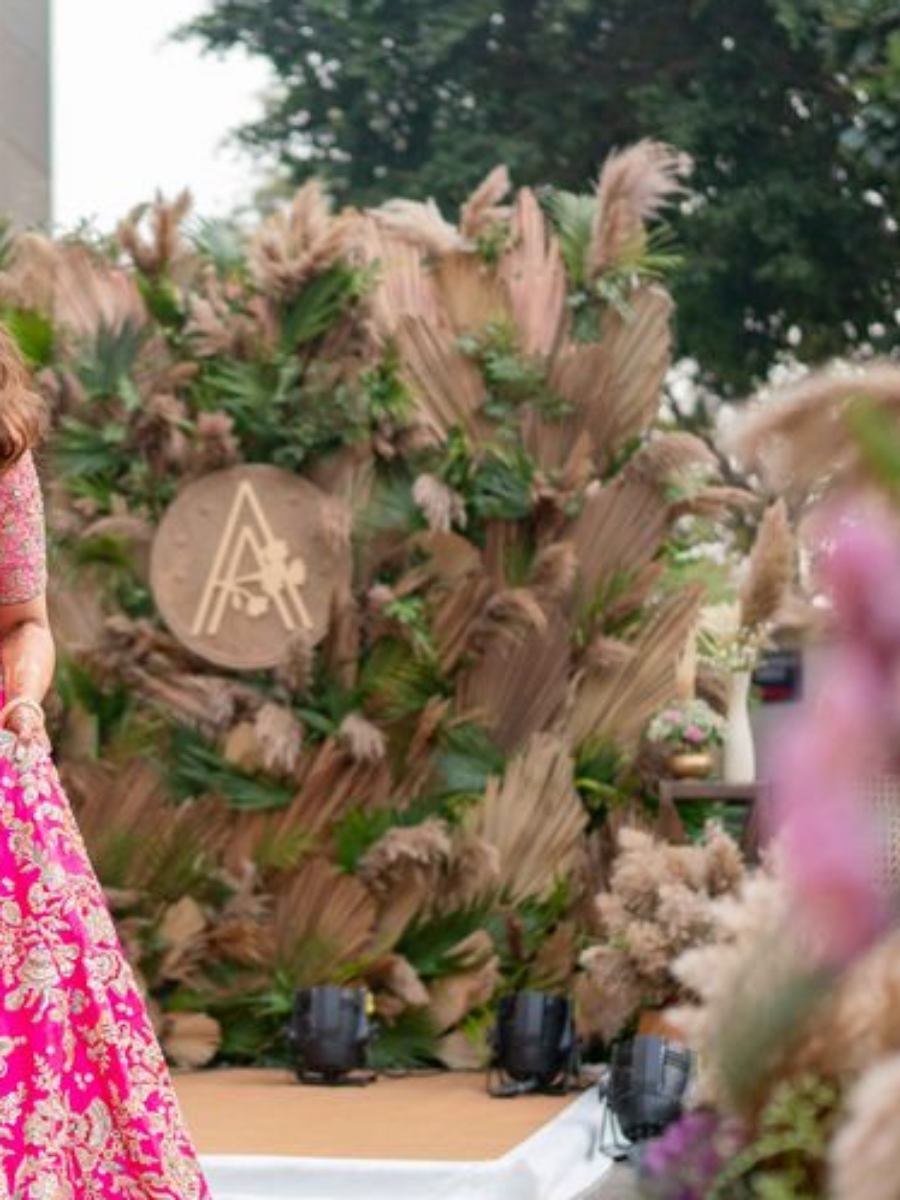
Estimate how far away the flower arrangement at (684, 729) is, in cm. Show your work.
Opposite edges: (647, 726), (724, 726)
Physical size ~ 26.7 cm
Size in pixels = 724 - 647 = 77 px
Focal length ~ 2270 px
Distance from the camera = focal length * physical size / size in pixels = 2270 * 26.7 / 77 = 787.1 cm
